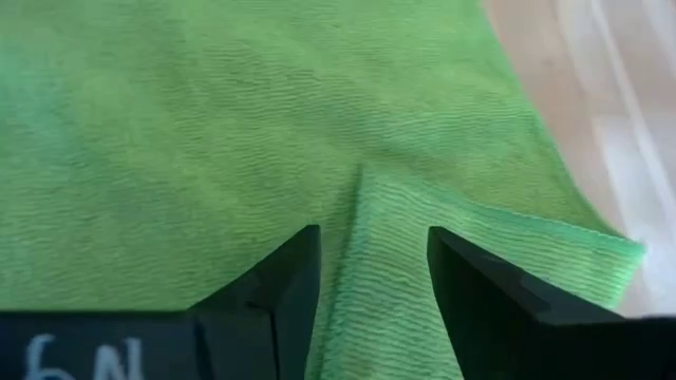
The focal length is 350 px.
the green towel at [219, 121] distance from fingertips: 7 cm
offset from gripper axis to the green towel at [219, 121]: 5 cm to the left, 4 cm up
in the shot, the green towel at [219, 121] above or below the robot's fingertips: above
